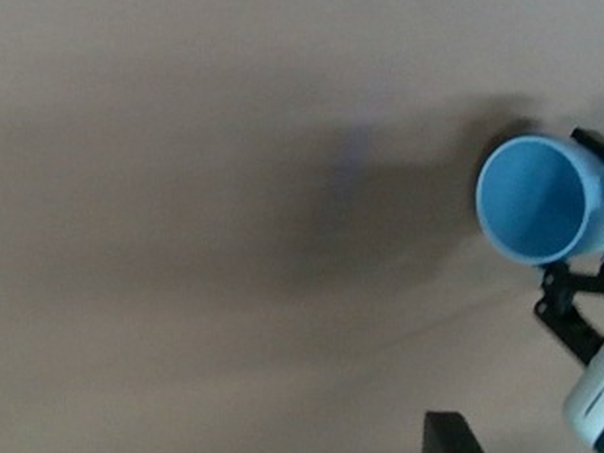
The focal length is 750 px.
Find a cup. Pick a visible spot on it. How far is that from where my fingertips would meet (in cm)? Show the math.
Where the fingertips would meet: at (202, 452), depth ~ 16.4 cm
Cup: at (550, 200), depth ~ 47.9 cm
Ahead = object depth - fingertip depth = 47.9 - 16.4 = 31.5 cm
Right of the fingertips ~ 20.3 cm
Down from the fingertips ~ -4.2 cm
Straight-line distance = sqrt(ahead**2 + right**2 + down**2) = sqrt(31.5**2 + 20.3**2 + (-4.2)**2) = 37.7 cm
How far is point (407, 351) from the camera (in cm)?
56.9
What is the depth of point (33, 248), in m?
0.431
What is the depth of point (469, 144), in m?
0.497
